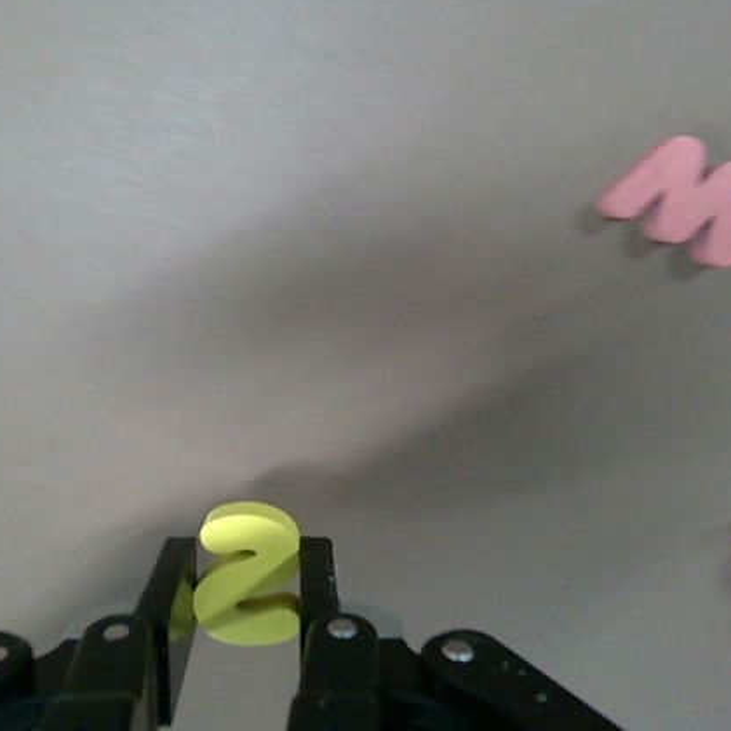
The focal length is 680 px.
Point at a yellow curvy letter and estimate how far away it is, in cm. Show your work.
Pixel: (253, 535)
Edges: (245, 644), (248, 502)
Size in the image = √((248 - 245)² + (644 - 502)²) = 142 px
True size ≈ 3.2 cm
Depth = focal length · true size / size in the image = 680 · 3.2 / 142 = 15.3 cm
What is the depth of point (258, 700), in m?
0.198
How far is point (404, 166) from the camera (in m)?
0.169
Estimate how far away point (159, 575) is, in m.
0.141
